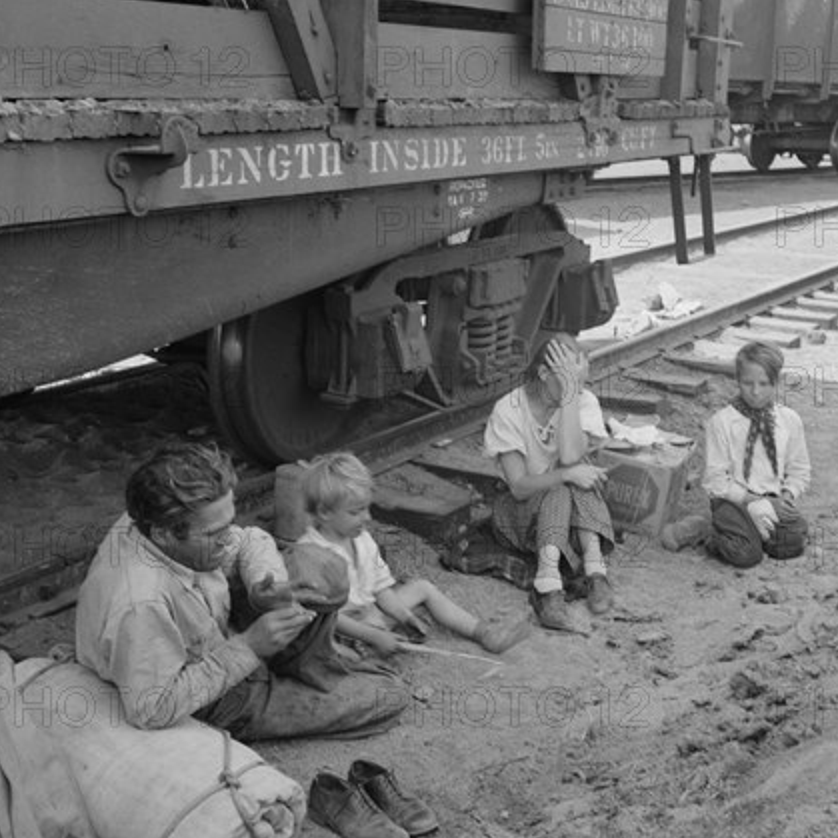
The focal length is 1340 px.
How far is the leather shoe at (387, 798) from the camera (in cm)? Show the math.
Edge pixels: (354, 760), (432, 834)
Real span across the view: about 28.5 cm
Span in pixels = sqrt((432 - 354)^2 + (834 - 760)^2) = 108 px
Distance from the camera = focal length * real span / span in pixels = 1340 * 28.5 / 108 = 353.6 cm
